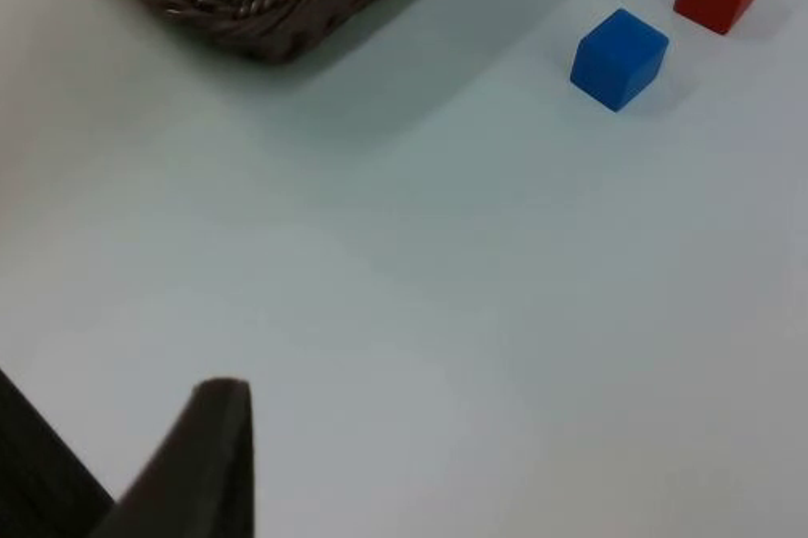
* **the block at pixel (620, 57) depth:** 0.44 meters
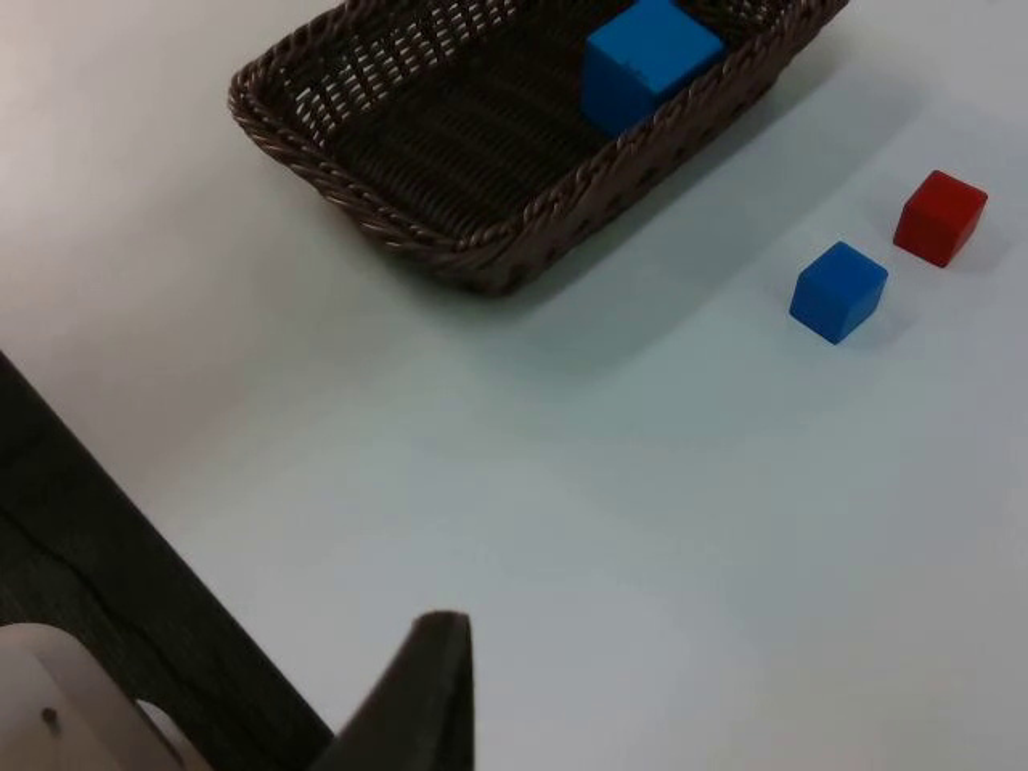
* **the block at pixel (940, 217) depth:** 0.47 meters
